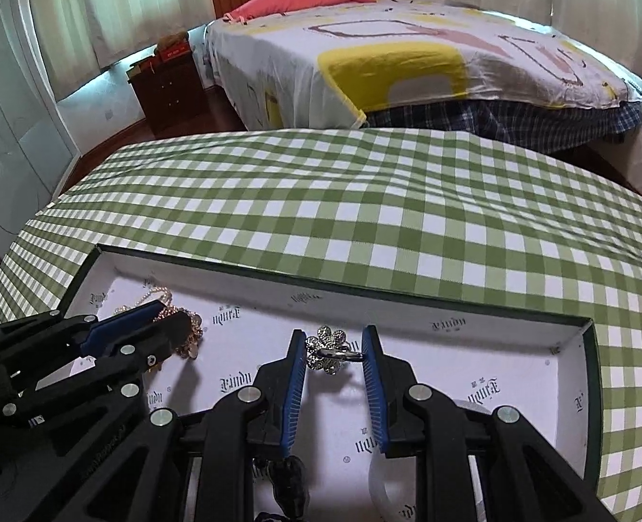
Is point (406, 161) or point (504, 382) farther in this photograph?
point (406, 161)

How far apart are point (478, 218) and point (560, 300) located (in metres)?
0.079

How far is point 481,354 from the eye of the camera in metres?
0.130

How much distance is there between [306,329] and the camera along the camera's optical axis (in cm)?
15.5

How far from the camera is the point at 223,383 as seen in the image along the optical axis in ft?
0.468

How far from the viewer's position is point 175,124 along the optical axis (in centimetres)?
169.9

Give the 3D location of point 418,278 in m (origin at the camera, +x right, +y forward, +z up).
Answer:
(0.057, 0.166, -0.010)

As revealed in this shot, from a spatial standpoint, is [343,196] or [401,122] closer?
[343,196]

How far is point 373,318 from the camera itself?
141 millimetres

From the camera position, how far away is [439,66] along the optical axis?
1.003 ft

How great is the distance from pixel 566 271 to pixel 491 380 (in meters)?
0.096

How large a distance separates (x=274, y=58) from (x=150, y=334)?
17.51 inches

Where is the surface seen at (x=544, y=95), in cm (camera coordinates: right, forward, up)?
(44.1, 38.7, 33.6)

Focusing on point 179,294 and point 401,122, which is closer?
point 179,294

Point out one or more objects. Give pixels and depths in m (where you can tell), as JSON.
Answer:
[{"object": "shallow white-lined box", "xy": [589, 368]}, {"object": "silver flower brooch", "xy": [328, 352], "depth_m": 0.128}, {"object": "bed", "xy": [413, 43], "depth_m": 0.309}, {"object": "wooden nightstand", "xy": [168, 82], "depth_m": 1.455}, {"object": "white bangle", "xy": [388, 493]}]

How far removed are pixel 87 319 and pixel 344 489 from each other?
14.9 centimetres

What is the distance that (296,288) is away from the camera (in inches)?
5.58

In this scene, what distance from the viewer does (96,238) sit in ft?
0.815
